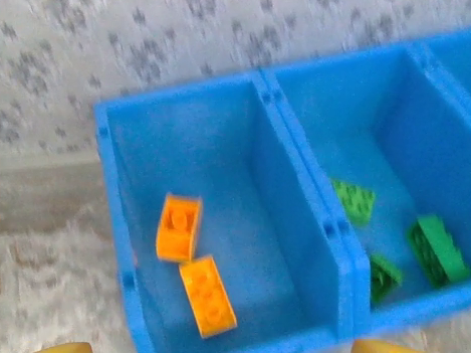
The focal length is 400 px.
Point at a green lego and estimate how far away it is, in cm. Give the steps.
Position in the image: (441, 259)
Edges: (418, 218), (453, 281)
Span in the image = √((453 − 418)² + (281 − 218)²) = 72 px
True span ≈ 6.3 cm
Depth = focal length × true span ÷ span in the image = 400 × 6.3 ÷ 72 = 35.0 cm
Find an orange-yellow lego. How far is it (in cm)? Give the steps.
Position in the image: (213, 312)
Edges: (194, 262), (220, 332)
Span in the image = √((220 − 194)² + (332 − 262)²) = 75 px
True span ≈ 6.5 cm
Depth = focal length × true span ÷ span in the image = 400 × 6.5 ÷ 75 = 34.7 cm
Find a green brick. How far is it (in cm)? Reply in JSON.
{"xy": [387, 277], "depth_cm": 34.8}
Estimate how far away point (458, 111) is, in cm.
32.8
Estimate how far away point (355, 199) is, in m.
0.391
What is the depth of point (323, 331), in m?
0.294
